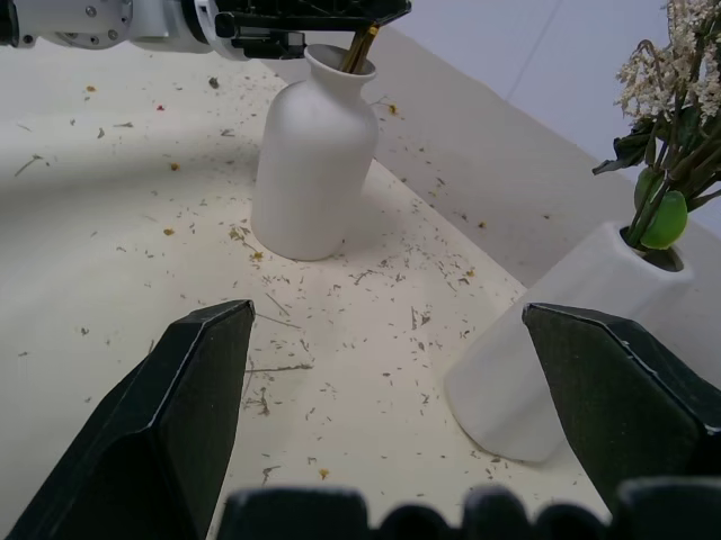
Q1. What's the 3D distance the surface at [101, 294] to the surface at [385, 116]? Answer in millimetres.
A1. 429

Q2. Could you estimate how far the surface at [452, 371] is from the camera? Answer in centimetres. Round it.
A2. 29

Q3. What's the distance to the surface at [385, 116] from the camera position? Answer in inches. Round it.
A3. 23

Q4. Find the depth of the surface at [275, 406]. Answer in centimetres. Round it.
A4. 25

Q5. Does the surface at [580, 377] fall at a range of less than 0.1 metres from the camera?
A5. yes

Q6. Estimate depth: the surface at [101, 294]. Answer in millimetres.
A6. 265

